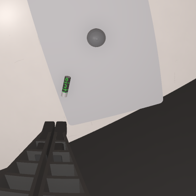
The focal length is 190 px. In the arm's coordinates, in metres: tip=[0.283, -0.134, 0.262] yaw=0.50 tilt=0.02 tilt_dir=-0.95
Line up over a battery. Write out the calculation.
Battery: pixel (66, 86)
Spot straight below the gripper: (73, 46)
Error right in the picture ≈ -0.018 m
Error up in the picture ≈ -0.090 m
Picture right, in the arm's axes = (cos(yaw), sin(yaw)) = (cos(0.50), sin(0.50)) = (0.878, 0.479)
Picture up, in the arm's axes = (-sin(yaw), cos(yaw)) = (-0.479, 0.878)
Move = error right × picture right + error up × picture up = -0.018 × (0.878, 0.479) + (-0.090) × (-0.479, 0.878) = (0.027, -0.088) m
Goal = tip + move = (0.283, -0.134) + (0.027, -0.088) = (0.310, -0.222) m
Length of the move = √(0.027² + (-0.088)²) = 0.092 m
Already lined up (within 0.02 m)? 0.092 ≥ 0.02, so no
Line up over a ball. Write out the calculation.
Ball: pixel (96, 37)
Spot straight below the gripper: (73, 46)
Error right in the picture ≈ 0.047 m
Error up in the picture ≈ 0.026 m
Picture right, in the arm's axes = (cos(yaw), sin(yaw)) = (cos(0.50), sin(0.50)) = (0.878, 0.479)
Picture up, in the arm's axes = (-sin(yaw), cos(yaw)) = (-0.479, 0.878)
Move = error right × picture right + error up × picture up = 0.047 × (0.878, 0.479) + 0.026 × (-0.479, 0.878) = (0.029, 0.045) m
Goal = tip + move = (0.283, -0.134) + (0.029, 0.045) = (0.312, -0.089) m
Length of the move = √(0.029² + 0.045²) = 0.054 m
Already lined up (within 0.02 m)? 0.054 ≥ 0.02, so no
